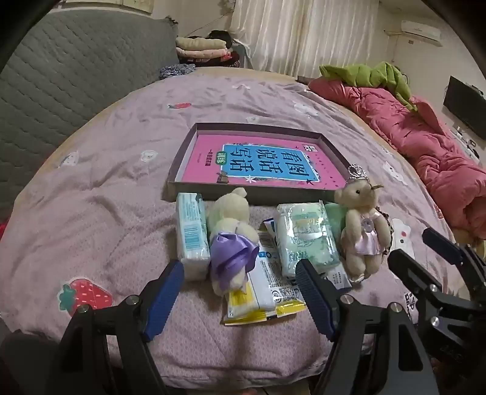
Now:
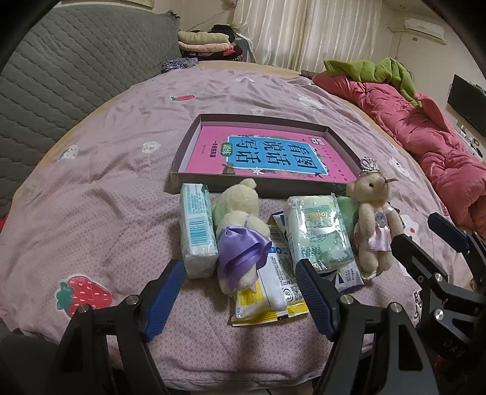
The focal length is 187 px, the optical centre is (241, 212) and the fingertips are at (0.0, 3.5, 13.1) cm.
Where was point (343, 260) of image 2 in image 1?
[329, 264]
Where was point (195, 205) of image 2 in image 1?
[190, 213]
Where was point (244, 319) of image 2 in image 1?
[235, 319]
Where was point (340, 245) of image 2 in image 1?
[327, 249]
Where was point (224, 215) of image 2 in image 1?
[217, 222]
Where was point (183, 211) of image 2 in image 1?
[178, 218]
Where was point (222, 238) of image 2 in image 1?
[214, 243]
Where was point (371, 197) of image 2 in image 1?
[358, 203]
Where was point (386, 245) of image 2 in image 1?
[373, 249]
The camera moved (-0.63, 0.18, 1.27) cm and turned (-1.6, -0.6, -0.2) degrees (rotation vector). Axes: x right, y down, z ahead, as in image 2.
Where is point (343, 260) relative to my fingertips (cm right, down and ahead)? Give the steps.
Match in image 1: (329, 264)
Lens distortion: too large to triangulate
Depth by eye ≈ 13.9 cm
Right of the camera ≈ 8.8 cm
Down from the camera ≈ 4.1 cm
Offset = (right, down, depth) − fingertips = (8.8, 4.1, 13.9) − (0.0, 3.5, 13.1) = (8.8, 0.6, 0.8) cm
Between the fingers? no
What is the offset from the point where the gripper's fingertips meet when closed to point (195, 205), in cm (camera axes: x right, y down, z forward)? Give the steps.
Match in image 1: (190, 213)
Lens distortion: small
With the camera's turn undone = (190, 213) rotated by (1.6, 0.6, 0.2) degrees = (192, 208)
Disparity in x = 192 − 195 = -3 px, too small to triangulate
Depth by eye ≈ 15.5 cm
Right of the camera = (x − centre x) × depth / focal length = (195 − 241) × 15.5 / 187 = -3.8 cm
Down from the camera = (y − centre y) × depth / focal length = (205 − 212) × 15.5 / 187 = -0.6 cm
Offset = (right, down, depth) − fingertips = (-3.8, -0.6, 15.5) − (0.0, 3.5, 13.1) = (-3.8, -4.1, 2.4) cm
Between the fingers? no
